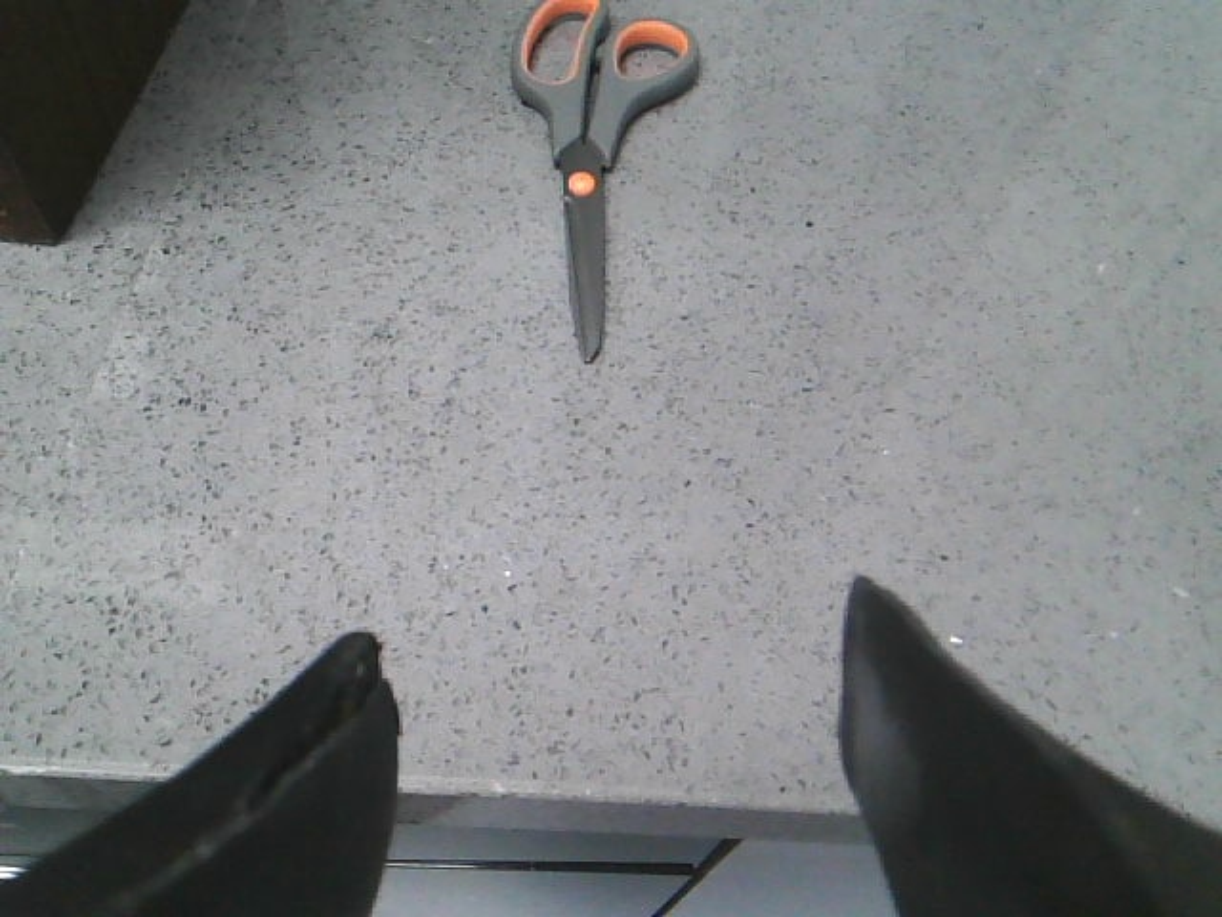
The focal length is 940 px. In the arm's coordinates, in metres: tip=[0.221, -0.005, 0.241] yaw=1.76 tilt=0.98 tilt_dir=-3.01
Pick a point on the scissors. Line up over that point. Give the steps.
Scissors: at (587, 106)
Where the gripper would land: (589, 898)
Error right in the image ≈ -0.002 m
Error up in the image ≈ 0.289 m
Image right, in the arm's axes = (cos(yaw), sin(yaw)) = (cos(1.76), sin(1.76)) = (-0.188, 0.982)
Image up, in the arm's axes = (-sin(yaw), cos(yaw)) = (-0.982, -0.188)
Move = error right × image right + error up × image up = -0.002 × (-0.188, 0.982) + 0.289 × (-0.982, -0.188) = (-0.283, -0.056) m
New position = tip + move = (0.221, -0.005) + (-0.283, -0.056) = (-0.062, -0.061) m
Length of the move = √((-0.283)² + (-0.056)²) = 0.288 m
Lined up to begin with (within 0.02 m)? 0.288 ≥ 0.02, so no
